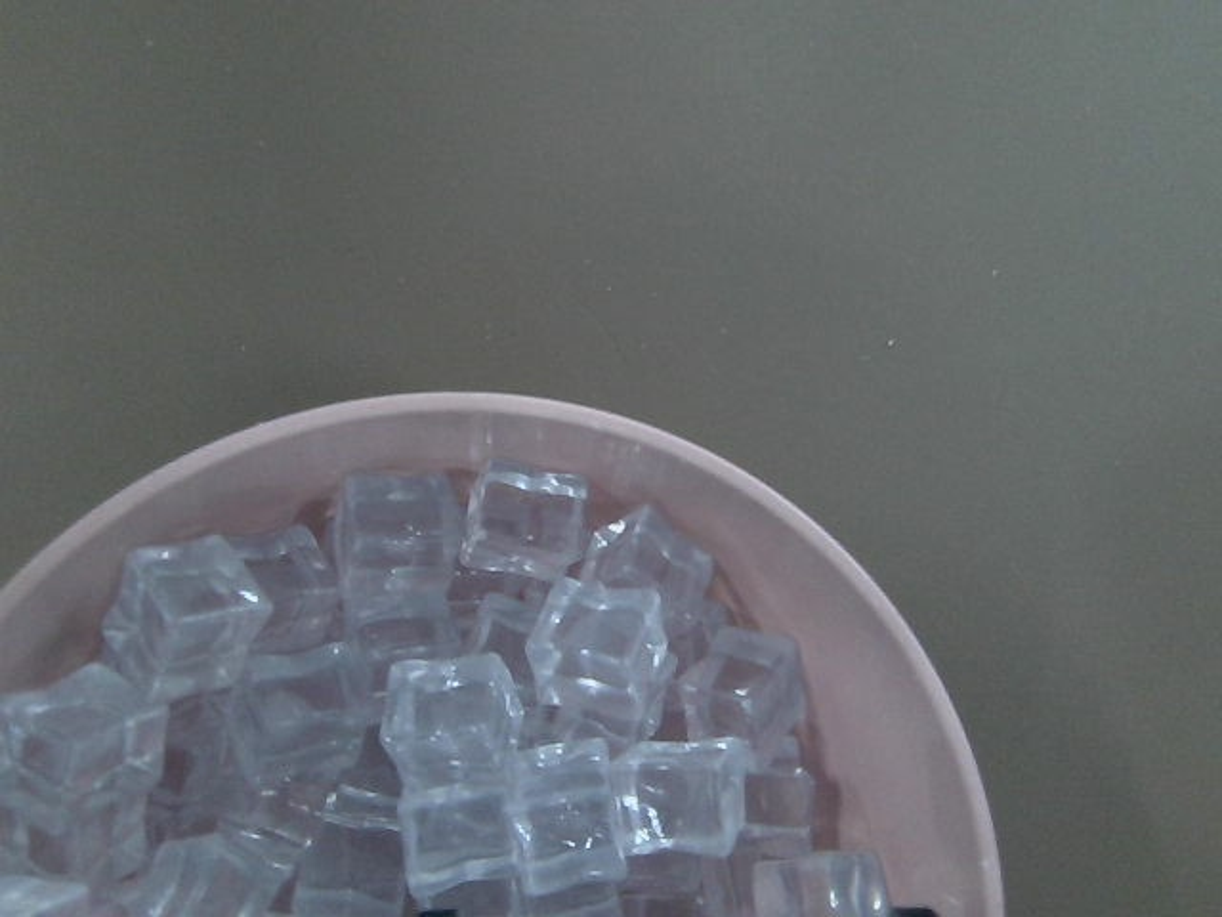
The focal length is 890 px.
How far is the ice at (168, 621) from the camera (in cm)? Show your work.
True span ≈ 3.1 cm
Opposite edges: (103, 633), (270, 603)
Span in pixels = √((270 − 103)² + (633 − 603)²) = 170 px
Distance from the camera = focal length × true span / span in pixels = 890 × 3.1 / 170 = 16.2 cm
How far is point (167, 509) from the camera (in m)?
0.160
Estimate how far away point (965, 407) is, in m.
0.270
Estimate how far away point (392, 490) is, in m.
0.191
